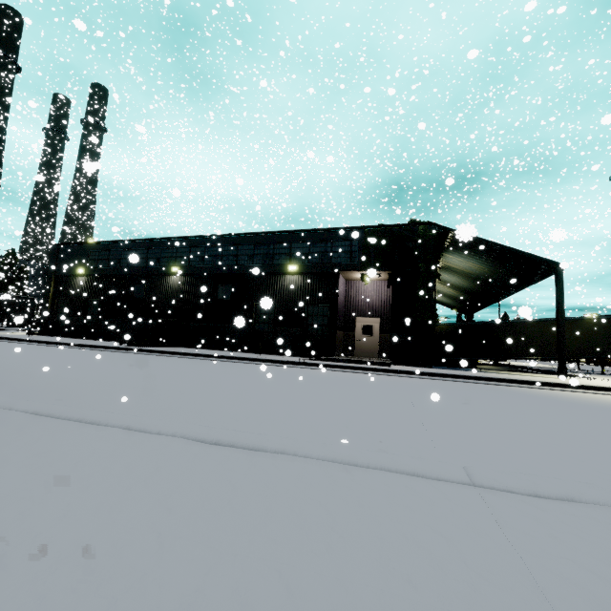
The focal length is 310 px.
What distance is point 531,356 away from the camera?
21.6 meters

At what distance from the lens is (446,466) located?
8.32 ft

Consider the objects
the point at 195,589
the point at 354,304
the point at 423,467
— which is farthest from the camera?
the point at 354,304

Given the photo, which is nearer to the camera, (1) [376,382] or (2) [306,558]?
(2) [306,558]

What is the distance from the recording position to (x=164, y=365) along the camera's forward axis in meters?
11.8

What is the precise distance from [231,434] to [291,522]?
146 centimetres

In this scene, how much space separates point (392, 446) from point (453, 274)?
22646 mm

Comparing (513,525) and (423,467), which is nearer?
(513,525)

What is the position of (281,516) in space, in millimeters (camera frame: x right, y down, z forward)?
(-139, 1202, 1745)

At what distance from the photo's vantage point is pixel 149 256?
23188 mm

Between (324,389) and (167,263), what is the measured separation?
61.1 ft

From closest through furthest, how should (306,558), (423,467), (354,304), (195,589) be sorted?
(195,589)
(306,558)
(423,467)
(354,304)

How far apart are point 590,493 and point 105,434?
13.1 feet

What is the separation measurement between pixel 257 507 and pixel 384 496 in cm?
84

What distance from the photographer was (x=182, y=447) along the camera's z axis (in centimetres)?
265

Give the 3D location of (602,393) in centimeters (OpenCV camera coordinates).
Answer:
(1094, 325, 1123)

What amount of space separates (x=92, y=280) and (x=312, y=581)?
29086 mm

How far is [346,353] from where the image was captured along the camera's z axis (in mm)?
19484

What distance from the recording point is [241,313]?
1994 centimetres

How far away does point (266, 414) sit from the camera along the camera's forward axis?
5078 millimetres

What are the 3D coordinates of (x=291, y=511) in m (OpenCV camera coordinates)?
(-0.08, 1.21, 1.80)

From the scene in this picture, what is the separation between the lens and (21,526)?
1.50 m
